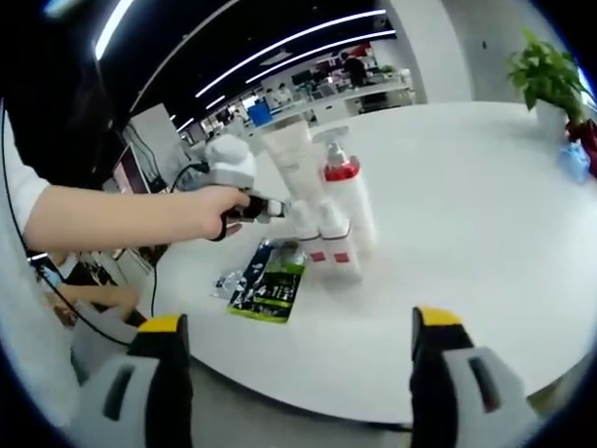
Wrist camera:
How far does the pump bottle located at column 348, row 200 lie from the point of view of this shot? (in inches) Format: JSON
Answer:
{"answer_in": 8.6}
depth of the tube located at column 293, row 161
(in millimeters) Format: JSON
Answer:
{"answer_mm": 222}
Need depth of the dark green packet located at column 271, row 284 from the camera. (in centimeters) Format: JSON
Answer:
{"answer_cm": 29.1}
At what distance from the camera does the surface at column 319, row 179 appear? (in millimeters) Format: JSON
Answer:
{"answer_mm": 228}
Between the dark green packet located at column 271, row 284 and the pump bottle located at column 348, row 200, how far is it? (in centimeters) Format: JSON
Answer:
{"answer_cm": 16.6}
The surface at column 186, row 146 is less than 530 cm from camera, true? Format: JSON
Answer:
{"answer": true}
